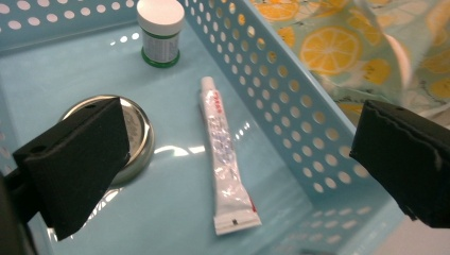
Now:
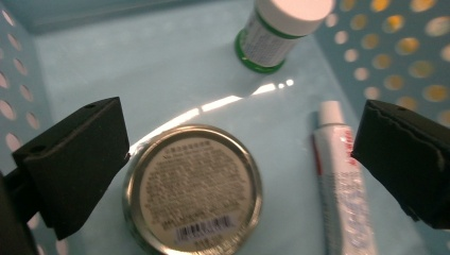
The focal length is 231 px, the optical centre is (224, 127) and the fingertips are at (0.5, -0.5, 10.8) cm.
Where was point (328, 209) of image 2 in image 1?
[208, 145]
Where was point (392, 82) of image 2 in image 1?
[243, 45]
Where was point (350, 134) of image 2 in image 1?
[217, 94]
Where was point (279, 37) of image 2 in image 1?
[157, 38]
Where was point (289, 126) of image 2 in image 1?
[182, 99]
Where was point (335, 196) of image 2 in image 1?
[208, 133]
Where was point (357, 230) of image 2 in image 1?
[224, 152]
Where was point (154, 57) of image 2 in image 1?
[84, 65]
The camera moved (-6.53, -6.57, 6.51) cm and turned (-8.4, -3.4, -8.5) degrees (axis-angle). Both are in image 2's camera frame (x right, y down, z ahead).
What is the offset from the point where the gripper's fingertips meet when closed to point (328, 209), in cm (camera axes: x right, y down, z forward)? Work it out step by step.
Same point in image 1: (208, 145)
Lens distortion: small
Without the rotation = (208, 145) rotated by (8.4, 3.4, 8.5) degrees = (222, 110)
Shift in x = 222 - 328 = -106 px
Pixels from centre = 222 - 224 = -2 px
Depth = (focal length * move right - pixels from centre * move ahead) / shift = (231 * (-6.53) - (-2) * 6.51) / (-106) = (-1508.43 - (-13.02)) / (-106) = -1495.41 / (-106) = 14.1 cm
Right of the camera = (x - centre x) * depth / focal length = (328 - 224) * 14.1 / 231 = 6.3 cm
Down from the camera = (y - centre y) * depth / focal length = (209 - 127) * 14.1 / 231 = 5.0 cm
Offset = (right, down, depth) - fingertips = (6.3, 5.0, 14.1) - (0.5, -0.5, 10.8) = (5.8, 5.5, 3.3) cm
Between the fingers? no
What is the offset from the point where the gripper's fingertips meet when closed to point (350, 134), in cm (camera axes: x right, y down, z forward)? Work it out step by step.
Same point in image 1: (217, 94)
Lens distortion: small
Without the rotation = (217, 94) rotated by (8.4, 3.4, 8.5) degrees = (238, 59)
Shift in x = 238 - 350 = -112 px
Pixels from centre = 238 - 224 = 14 px
Depth = (focal length * move right - pixels from centre * move ahead) / shift = (231 * (-6.53) - 14 * 6.51) / (-112) = (-1508.43 - 91.14) / (-112) = -1599.57 / (-112) = 14.3 cm
Right of the camera = (x - centre x) * depth / focal length = (350 - 224) * 14.3 / 231 = 7.8 cm
Down from the camera = (y - centre y) * depth / focal length = (134 - 127) * 14.3 / 231 = 0.4 cm
Offset = (right, down, depth) - fingertips = (7.8, 0.4, 14.3) - (0.5, -0.5, 10.8) = (7.3, 0.9, 3.5) cm
Between the fingers? no
